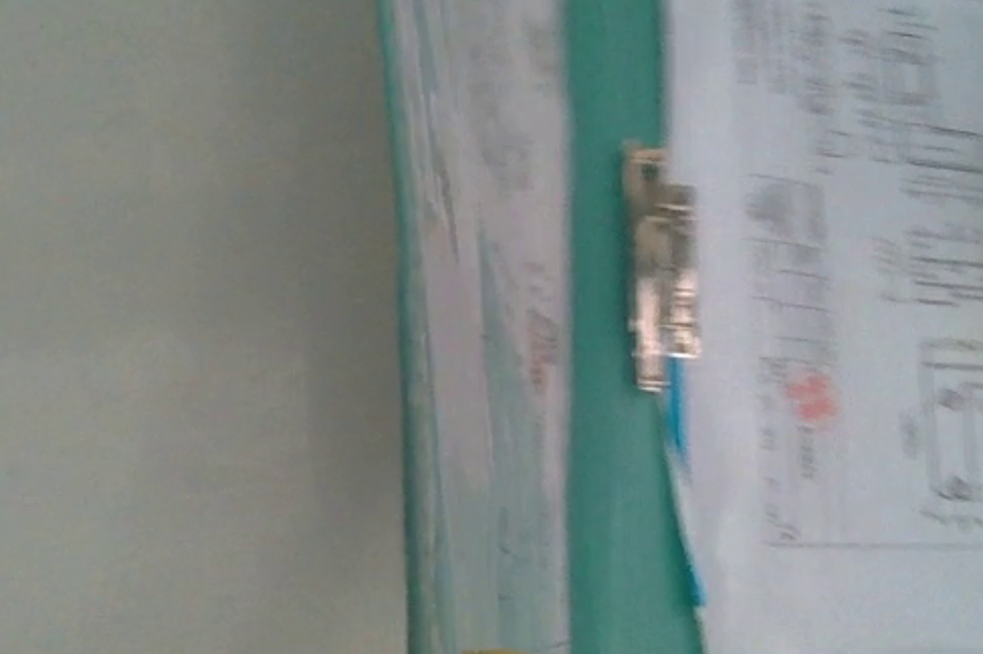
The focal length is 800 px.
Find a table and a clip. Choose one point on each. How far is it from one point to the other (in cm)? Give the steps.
Table: pixel (77, 321), depth: about 26.2 cm
Clip: pixel (663, 271), depth: about 30.3 cm
Offset across the image: about 20.6 cm
Depth offset = 30.3 - 26.2 = 4.1 cm
Distance = sqrt(offset across the image^2 + depth offset^2) = sqrt(20.6^2 + 4.1^2) = 21.0 cm
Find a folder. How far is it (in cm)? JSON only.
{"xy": [612, 422], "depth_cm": 28.8}
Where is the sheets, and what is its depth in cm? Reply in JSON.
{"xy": [885, 321], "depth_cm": 31.9}
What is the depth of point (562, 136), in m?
0.305
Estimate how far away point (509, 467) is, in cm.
27.1
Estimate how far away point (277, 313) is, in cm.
27.5
